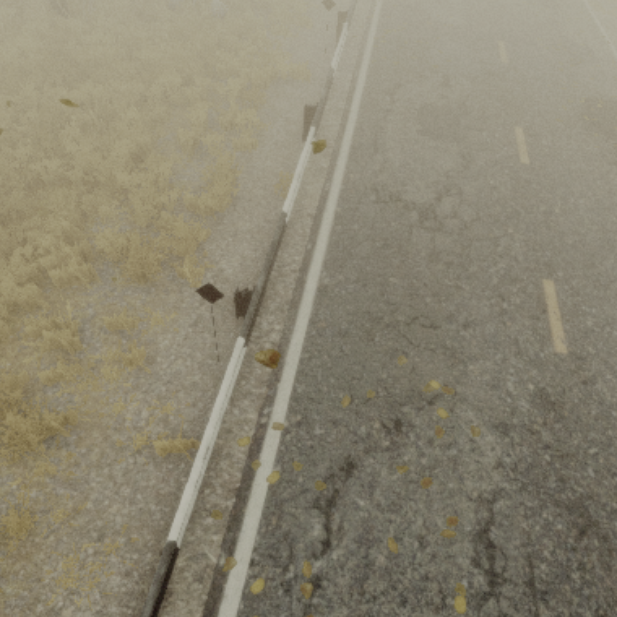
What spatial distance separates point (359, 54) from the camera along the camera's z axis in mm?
13995

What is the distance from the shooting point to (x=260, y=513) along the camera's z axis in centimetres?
541

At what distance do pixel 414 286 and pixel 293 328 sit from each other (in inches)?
78.9

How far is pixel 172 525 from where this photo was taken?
508 centimetres

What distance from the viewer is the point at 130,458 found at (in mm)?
5966

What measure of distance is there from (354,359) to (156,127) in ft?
23.7

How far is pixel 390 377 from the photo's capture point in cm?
661

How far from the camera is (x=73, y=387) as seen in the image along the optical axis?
6.60 metres

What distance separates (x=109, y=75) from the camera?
38.9ft

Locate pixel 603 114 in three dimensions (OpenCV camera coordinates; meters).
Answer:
(7.13, -4.65, 12.27)

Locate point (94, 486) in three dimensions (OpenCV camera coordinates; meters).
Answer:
(-2.29, 1.94, 5.73)

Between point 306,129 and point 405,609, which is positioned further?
point 306,129

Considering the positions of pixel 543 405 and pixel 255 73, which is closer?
pixel 543 405

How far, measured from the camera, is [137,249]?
7.53 m

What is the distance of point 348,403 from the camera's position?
6.32m

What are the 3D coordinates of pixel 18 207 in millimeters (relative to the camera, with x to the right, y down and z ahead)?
(-4437, -1536, 8501)

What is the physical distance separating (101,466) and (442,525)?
3.79 metres

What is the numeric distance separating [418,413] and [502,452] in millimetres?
1080

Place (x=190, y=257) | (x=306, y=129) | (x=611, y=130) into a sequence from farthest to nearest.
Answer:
(x=611, y=130) → (x=306, y=129) → (x=190, y=257)

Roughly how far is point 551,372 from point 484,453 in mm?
1699

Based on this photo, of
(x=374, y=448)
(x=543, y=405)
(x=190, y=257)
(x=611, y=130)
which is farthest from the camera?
(x=611, y=130)

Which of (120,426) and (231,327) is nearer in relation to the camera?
(120,426)

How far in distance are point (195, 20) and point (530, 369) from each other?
1237 cm
